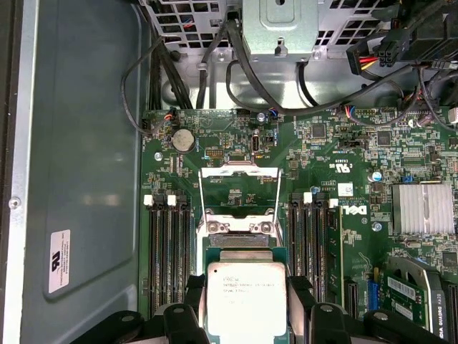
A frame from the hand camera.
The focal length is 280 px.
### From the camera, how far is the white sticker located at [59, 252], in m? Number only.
0.15

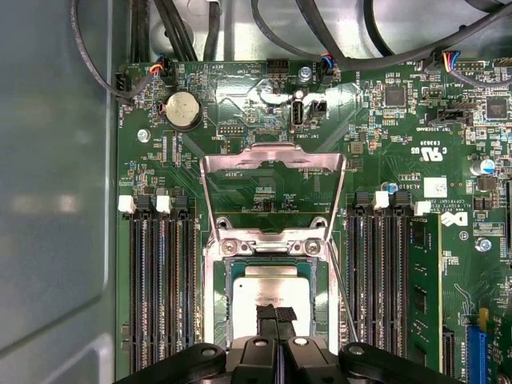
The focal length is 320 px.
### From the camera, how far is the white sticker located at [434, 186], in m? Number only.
0.18

